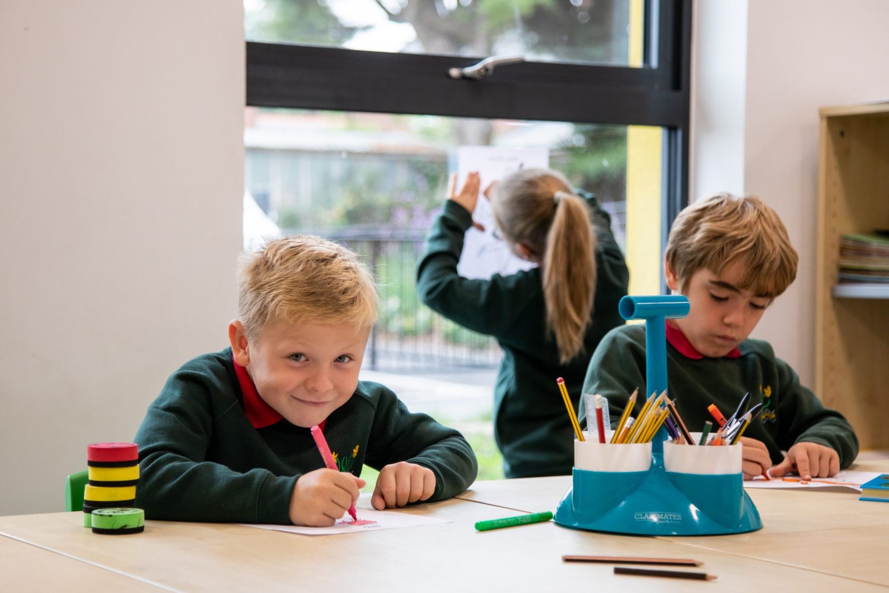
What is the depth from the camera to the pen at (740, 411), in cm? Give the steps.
Edges: (749, 392), (728, 425)
Physical span across the view ≈ 5.9 cm
Apparent span = √((749 - 728)² + (425 - 392)²) = 39 px
Focal length ≈ 2360 px
Depth = focal length · physical span / apparent span = 2360 · 5.9 / 39 = 357.0 cm
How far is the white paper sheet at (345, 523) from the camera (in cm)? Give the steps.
Edges: (247, 526), (448, 521)
Physical span across the view ≈ 29.9 cm
Apparent span = √((448 - 247)² + (526 - 521)²) = 201 px
Depth = focal length · physical span / apparent span = 2360 · 29.9 / 201 = 351.1 cm
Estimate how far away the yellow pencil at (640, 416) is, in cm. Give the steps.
Edges: (654, 393), (626, 443)
Physical span across the view ≈ 8.3 cm
Apparent span = √((654 - 626)² + (443 - 393)²) = 57 px
Depth = focal length · physical span / apparent span = 2360 · 8.3 / 57 = 343.6 cm
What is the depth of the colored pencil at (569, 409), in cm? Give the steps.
Edges: (559, 377), (581, 441)
Physical span across the view ≈ 9.9 cm
Apparent span = √((581 - 559)² + (441 - 377)²) = 68 px
Depth = focal length · physical span / apparent span = 2360 · 9.9 / 68 = 343.6 cm
